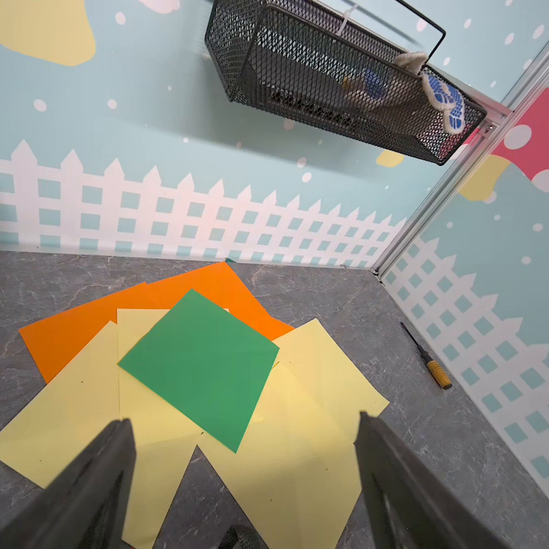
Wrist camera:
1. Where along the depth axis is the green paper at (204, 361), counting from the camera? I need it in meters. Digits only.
0.474
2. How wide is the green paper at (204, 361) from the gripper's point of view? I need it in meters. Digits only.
0.192
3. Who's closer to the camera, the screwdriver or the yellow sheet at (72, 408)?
yellow sheet
